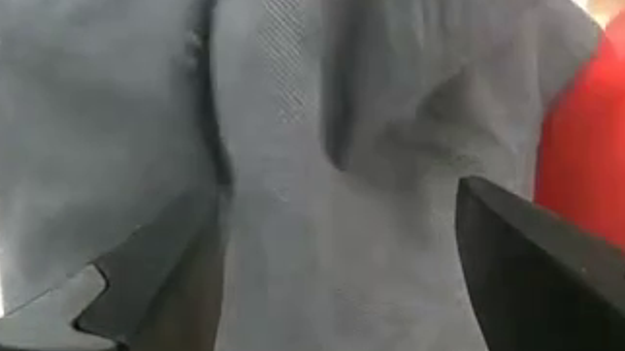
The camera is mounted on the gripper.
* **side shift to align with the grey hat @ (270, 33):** 1.4 centimeters to the left
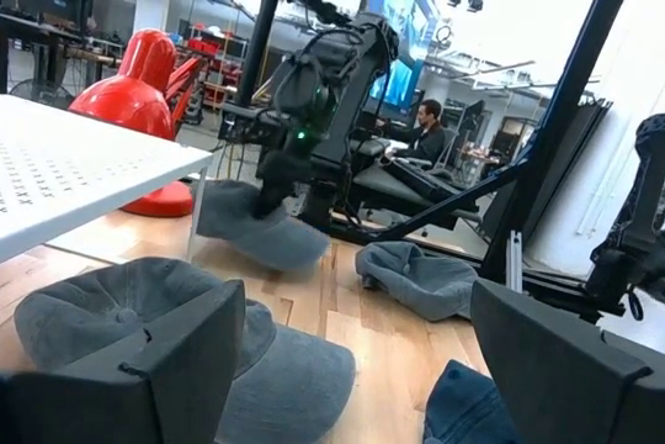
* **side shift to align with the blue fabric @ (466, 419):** 10.2 centimeters to the right
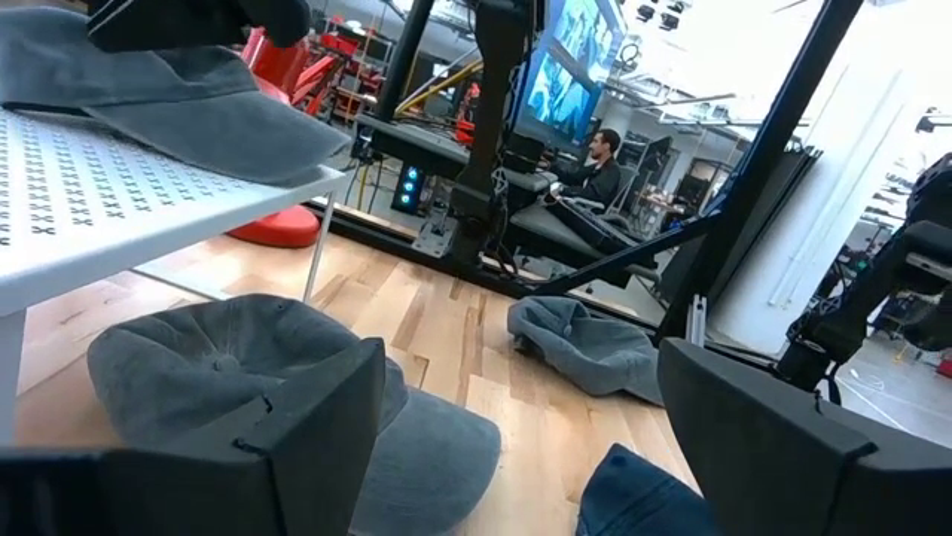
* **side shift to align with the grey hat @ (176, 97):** 19.7 centimeters to the left
